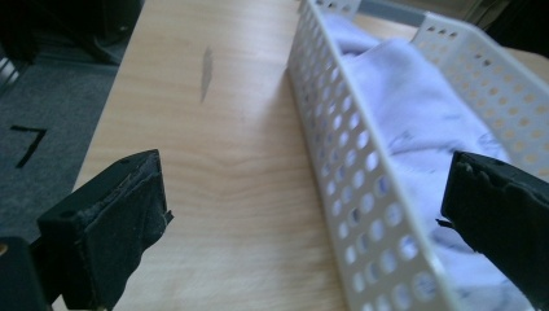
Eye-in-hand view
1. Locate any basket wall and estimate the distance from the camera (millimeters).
x=343, y=169, 166 mm
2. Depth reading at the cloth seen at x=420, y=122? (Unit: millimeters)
Roughly 202 mm.
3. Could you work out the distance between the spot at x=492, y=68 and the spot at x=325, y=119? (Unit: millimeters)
Roughly 216 mm.
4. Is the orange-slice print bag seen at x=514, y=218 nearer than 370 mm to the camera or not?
Not in frame.
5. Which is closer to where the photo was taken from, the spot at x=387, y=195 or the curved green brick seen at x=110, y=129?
Not in the image.
